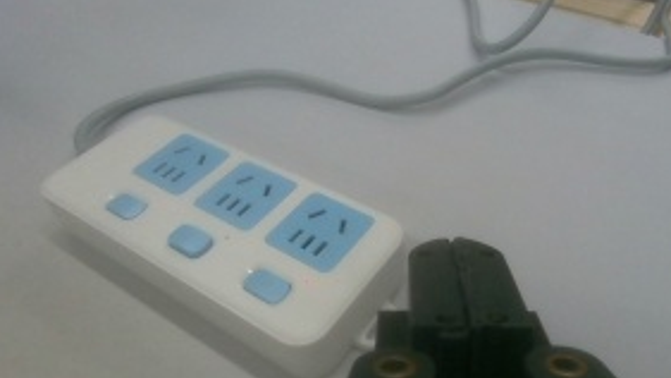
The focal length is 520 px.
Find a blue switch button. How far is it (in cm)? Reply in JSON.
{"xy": [263, 283], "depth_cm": 20.0}
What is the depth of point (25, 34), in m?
0.39
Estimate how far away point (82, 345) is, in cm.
21.8
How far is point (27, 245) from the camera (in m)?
0.26
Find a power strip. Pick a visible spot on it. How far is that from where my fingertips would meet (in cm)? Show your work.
Where the fingertips would meet: pixel (446, 276), depth ≈ 11.2 cm
Power strip: pixel (271, 252), depth ≈ 21.0 cm
Ahead = object depth - fingertip depth = 21.0 - 11.2 = 9.8 cm
Right of the fingertips ≈ -6.3 cm
Down from the fingertips ≈ -0.4 cm
Distance = √(ahead² + right² + down²) = √(9.8² + (-6.3)² + (-0.4)²) = 11.7 cm
